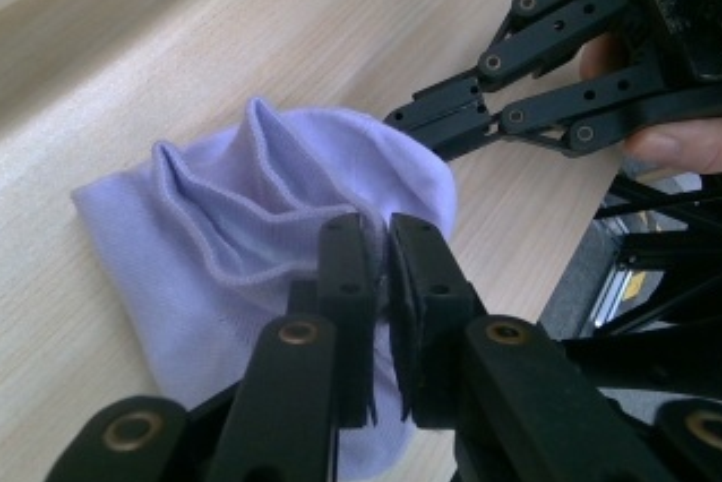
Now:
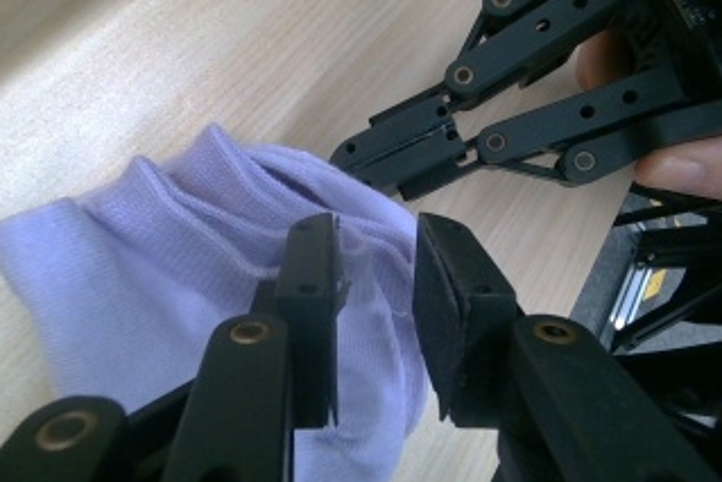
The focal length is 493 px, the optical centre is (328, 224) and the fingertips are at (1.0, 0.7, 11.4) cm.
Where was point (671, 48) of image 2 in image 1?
[656, 48]
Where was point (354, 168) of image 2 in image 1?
[403, 130]
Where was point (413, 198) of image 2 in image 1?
[446, 159]
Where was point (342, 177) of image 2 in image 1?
[400, 134]
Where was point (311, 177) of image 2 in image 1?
[377, 133]
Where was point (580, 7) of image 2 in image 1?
[589, 13]
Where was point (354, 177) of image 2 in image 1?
[408, 135]
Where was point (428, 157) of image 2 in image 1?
[462, 126]
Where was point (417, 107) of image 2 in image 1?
[453, 86]
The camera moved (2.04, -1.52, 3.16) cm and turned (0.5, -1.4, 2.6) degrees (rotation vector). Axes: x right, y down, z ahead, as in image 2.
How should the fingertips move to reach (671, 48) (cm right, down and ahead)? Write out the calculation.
Same point in image 1: (656, 48)
Lens distortion: small
Corrected for the turn = (656, 48) rotated by (-0.5, 1.4, -2.6) degrees = (664, 35)
Disparity in y = 35 - 48 = -13 px
Pixels from centre = 35 - 224 = -189 px
Depth = (focal length * move down - pixels from centre * move ahead) / disparity = (493 * (-1.52) - (-189) * 3.16) / (-13) = (-749.36 - (-597.24)) / (-13) = -152.12 / (-13) = 11.7 cm
Right of the camera = (x - centre x) * depth / focal length = (671 - 328) * 11.7 / 493 = 8.1 cm
Down from the camera = (y - centre y) * depth / focal length = (48 - 224) * 11.7 / 493 = -4.2 cm
Offset = (right, down, depth) - fingertips = (8.1, -4.2, 11.7) - (1.0, 0.7, 11.4) = (7.1, -4.9, 0.3) cm
Is that point where the fingertips would close? no
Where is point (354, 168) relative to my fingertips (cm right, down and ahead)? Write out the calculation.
Same point in image 1: (403, 130)
Lens distortion: small
Corrected for the turn = (403, 130) rotated by (-0.5, 1.4, -2.6) degrees = (411, 131)
Disparity in x = 411 - 354 = 57 px
Pixels from centre = 411 - 328 = 83 px
Depth = (focal length * move right - pixels from centre * move ahead) / disparity = (493 * 2.04 - 83 * 3.16) / 57 = (1005.72 - 262.28) / 57 = 743.44 / 57 = 13.0 cm
Right of the camera = (x - centre x) * depth / focal length = (354 - 328) * 13.0 / 493 = 0.7 cm
Down from the camera = (y - centre y) * depth / focal length = (168 - 224) * 13.0 / 493 = -1.5 cm
Offset = (right, down, depth) - fingertips = (0.7, -1.5, 13.0) - (1.0, 0.7, 11.4) = (-0.3, -2.2, 1.6) cm
Is that point where the fingertips would close? no
